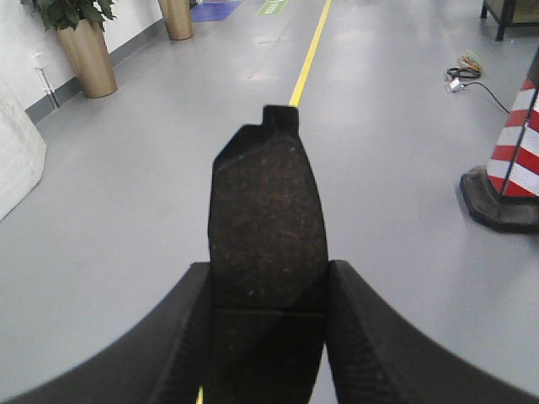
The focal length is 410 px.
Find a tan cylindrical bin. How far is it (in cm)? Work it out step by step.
Position in the image: (85, 46)
Edges: (73, 67), (107, 51)
Apparent size = sqrt((107 - 73)^2 + (67 - 51)^2) = 38 px
Actual size: about 25.7 cm
Distance = focal length * actual size / apparent size = 410 * 25.7 / 38 = 277.3 cm
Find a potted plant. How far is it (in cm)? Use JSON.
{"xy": [77, 20], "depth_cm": 268.3}
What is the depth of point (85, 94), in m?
3.040
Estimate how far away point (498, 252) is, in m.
1.434
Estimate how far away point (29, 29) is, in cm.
265.4
